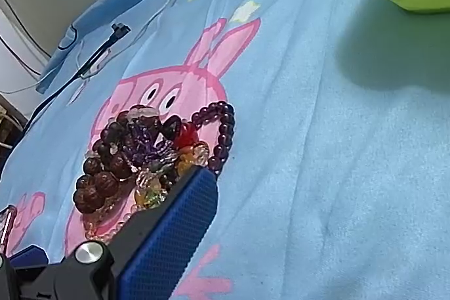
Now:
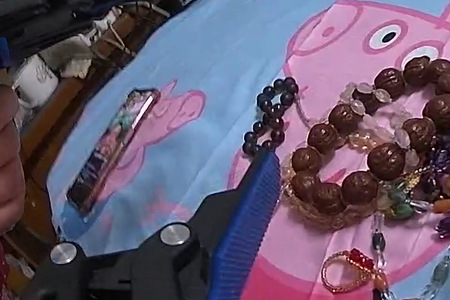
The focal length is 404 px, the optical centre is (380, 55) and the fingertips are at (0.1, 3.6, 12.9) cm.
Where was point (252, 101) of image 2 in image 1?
[72, 182]
